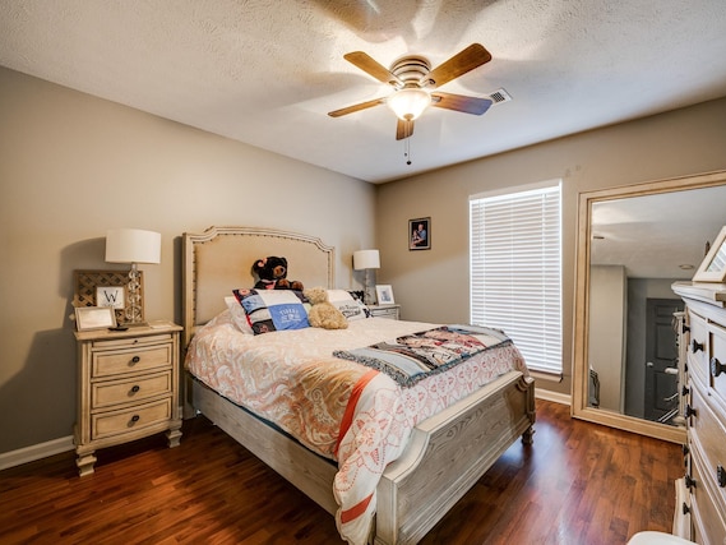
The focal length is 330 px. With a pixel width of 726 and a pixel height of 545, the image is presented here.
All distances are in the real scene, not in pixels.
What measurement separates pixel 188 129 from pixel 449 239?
2.99m

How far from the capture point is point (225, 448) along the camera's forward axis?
7.84 ft

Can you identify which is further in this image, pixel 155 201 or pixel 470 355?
pixel 155 201

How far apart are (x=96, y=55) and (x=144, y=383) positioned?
209 cm

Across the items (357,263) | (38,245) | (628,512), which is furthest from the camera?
(357,263)

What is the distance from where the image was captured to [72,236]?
2.33m

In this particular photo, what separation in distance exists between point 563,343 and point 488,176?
1905 mm

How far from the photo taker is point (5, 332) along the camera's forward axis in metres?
2.08

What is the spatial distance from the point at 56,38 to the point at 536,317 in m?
4.28

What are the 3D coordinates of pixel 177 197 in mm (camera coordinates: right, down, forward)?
(-1609, -653, 2855)

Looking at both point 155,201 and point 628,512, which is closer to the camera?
point 628,512

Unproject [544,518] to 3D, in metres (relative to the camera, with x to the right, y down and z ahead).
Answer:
(0.93, 1.26, 1.73)

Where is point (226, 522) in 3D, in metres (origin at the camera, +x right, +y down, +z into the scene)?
(-0.69, 1.25, 1.66)

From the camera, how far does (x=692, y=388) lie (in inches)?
54.6

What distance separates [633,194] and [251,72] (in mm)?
3087

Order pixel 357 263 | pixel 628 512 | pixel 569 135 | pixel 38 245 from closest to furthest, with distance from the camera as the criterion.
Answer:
pixel 628 512 < pixel 38 245 < pixel 569 135 < pixel 357 263

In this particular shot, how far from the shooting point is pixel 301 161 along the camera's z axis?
12.7 feet

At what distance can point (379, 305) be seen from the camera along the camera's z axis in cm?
413

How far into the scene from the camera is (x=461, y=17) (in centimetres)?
172

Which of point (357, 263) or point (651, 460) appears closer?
point (651, 460)

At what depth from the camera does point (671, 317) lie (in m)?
2.56

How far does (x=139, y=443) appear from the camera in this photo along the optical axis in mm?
2443

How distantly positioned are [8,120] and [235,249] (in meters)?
1.69
